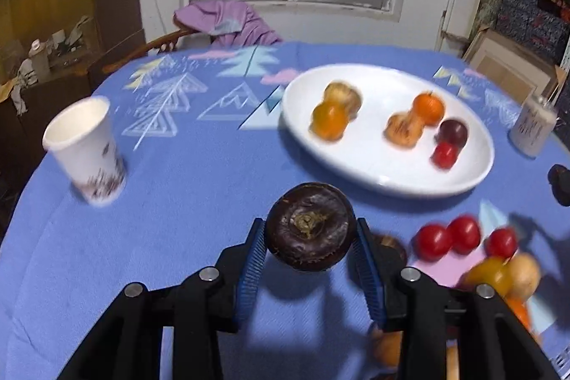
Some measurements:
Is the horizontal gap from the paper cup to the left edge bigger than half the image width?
no
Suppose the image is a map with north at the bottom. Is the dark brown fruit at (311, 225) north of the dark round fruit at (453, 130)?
yes
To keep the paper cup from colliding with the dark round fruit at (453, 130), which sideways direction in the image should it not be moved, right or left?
right
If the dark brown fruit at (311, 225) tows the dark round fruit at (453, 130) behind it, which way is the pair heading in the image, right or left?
left
